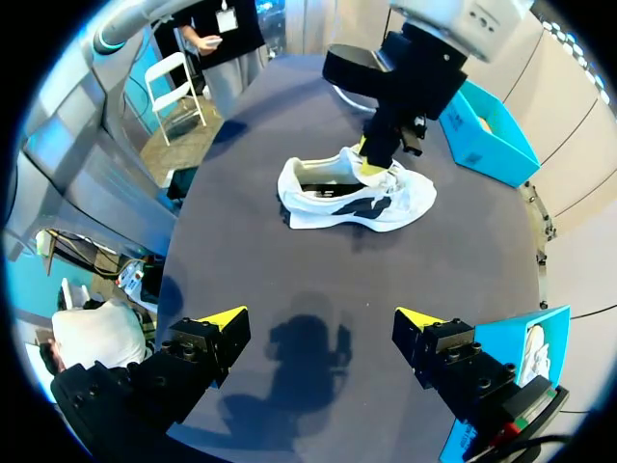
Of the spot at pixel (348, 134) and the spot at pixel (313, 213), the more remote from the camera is the spot at pixel (348, 134).
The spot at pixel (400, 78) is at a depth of 0.113 m.
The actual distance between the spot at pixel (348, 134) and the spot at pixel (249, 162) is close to 0.242 m.
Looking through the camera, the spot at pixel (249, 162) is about 0.405 m away.
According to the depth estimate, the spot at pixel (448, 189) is 0.405 m from the camera.
